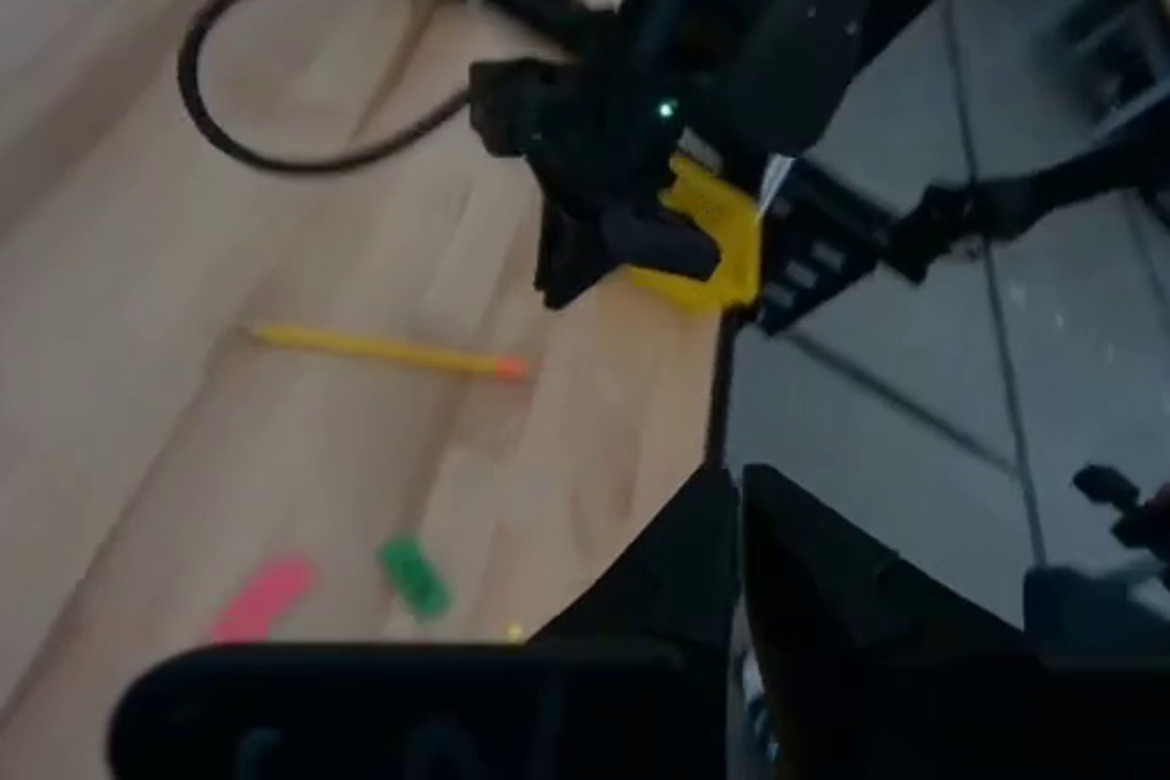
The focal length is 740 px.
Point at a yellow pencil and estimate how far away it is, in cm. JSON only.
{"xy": [282, 335], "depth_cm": 44.2}
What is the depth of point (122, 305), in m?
0.40
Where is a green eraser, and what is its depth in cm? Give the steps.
Location: (419, 584)
Edges: (389, 540), (437, 613)
Apparent size = √((437 − 389)² + (613 − 540)²) = 87 px
True size ≈ 5.0 cm
Depth = focal length × true size / apparent size = 740 × 5.0 / 87 = 42.5 cm
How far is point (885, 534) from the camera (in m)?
1.98
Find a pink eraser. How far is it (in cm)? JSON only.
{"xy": [282, 582], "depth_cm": 38.4}
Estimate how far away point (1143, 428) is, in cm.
327.4
